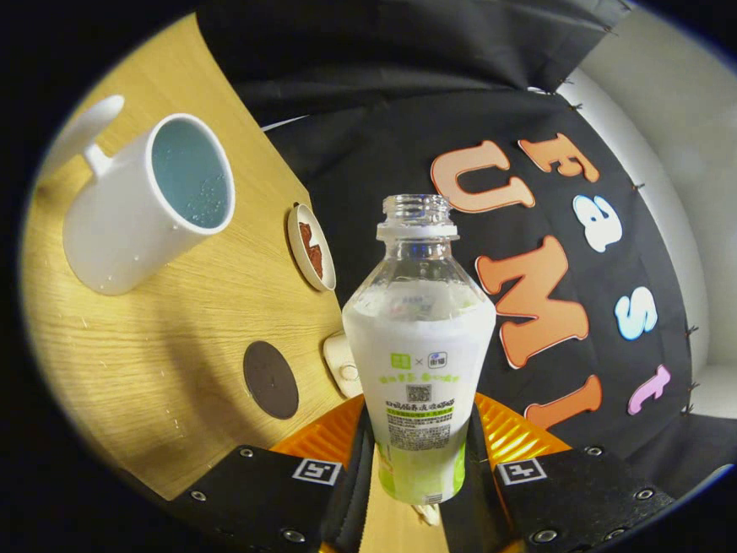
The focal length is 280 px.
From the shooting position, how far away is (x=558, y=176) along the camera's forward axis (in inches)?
28.01

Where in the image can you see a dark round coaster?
(270, 380)

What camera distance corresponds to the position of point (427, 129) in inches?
29.88

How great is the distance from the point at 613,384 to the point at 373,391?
37.18 inches

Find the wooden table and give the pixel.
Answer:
(154, 336)

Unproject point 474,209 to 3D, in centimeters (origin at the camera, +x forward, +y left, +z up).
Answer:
(70.8, -28.9, 21.6)

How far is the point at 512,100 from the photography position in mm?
768

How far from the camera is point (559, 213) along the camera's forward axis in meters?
0.685

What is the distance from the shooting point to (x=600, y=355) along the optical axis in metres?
0.579

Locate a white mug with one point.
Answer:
[140, 205]

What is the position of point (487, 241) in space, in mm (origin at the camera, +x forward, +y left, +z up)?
(686, -315, 109)

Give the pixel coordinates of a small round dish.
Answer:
(311, 247)

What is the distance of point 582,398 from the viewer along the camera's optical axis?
558mm

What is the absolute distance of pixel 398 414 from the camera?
9.2 cm

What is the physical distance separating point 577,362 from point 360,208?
2.609 feet

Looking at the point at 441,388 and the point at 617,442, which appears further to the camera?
the point at 617,442

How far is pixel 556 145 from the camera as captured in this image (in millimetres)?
736

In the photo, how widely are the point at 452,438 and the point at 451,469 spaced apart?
33 millimetres

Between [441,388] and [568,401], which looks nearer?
[441,388]

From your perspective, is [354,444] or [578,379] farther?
[578,379]

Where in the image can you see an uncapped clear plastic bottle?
[420,336]

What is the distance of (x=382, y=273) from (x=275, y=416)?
0.239 metres
